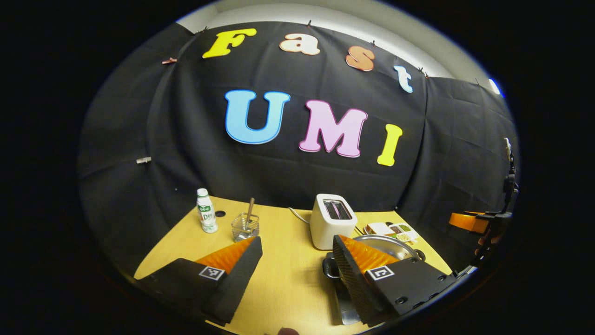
Seen from the camera, the spot at (413,244) lies at a depth of 0.441 metres.
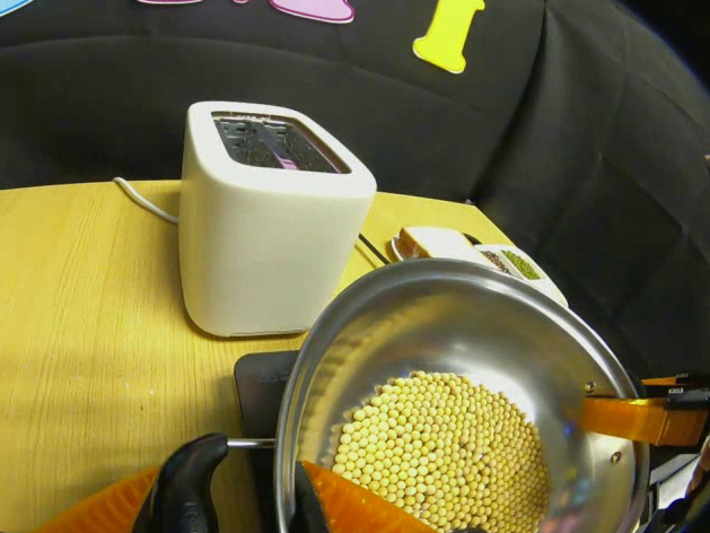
Seen from the camera, the yellow wooden table @ (7,399) lies at a depth of 0.160 metres.
